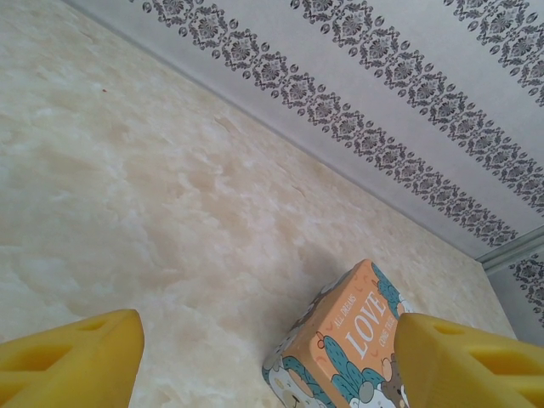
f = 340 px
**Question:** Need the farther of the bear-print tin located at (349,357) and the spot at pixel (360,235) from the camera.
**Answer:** I'd go with the spot at pixel (360,235).

